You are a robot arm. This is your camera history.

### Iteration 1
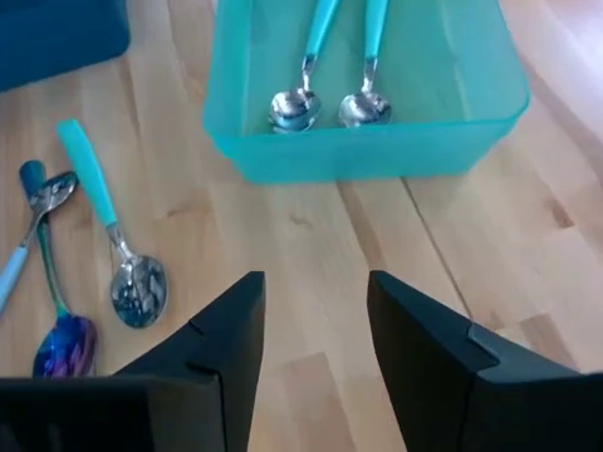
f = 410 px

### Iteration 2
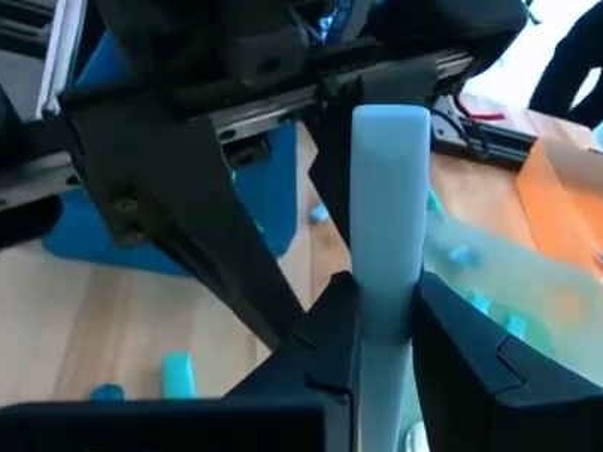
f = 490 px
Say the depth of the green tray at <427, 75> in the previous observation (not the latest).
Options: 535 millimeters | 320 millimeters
320 millimeters
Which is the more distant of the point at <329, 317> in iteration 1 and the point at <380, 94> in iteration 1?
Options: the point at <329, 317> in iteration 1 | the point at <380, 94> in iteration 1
the point at <380, 94> in iteration 1
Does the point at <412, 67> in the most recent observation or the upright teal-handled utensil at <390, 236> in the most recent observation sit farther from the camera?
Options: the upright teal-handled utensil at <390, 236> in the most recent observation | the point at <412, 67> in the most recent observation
the point at <412, 67> in the most recent observation
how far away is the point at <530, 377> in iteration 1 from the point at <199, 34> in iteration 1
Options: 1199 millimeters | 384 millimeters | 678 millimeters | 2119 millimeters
384 millimeters
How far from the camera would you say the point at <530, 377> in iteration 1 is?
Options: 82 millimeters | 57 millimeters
57 millimeters
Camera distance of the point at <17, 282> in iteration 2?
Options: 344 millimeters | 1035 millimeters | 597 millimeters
344 millimeters
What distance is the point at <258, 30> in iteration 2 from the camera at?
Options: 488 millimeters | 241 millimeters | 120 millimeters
120 millimeters
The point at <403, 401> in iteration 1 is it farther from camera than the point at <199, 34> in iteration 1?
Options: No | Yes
No
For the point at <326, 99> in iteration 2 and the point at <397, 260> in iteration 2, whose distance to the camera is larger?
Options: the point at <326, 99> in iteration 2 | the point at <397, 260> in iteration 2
the point at <326, 99> in iteration 2
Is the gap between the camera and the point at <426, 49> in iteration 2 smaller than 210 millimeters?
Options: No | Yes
Yes
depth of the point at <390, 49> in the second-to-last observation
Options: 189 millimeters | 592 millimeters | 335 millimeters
335 millimeters
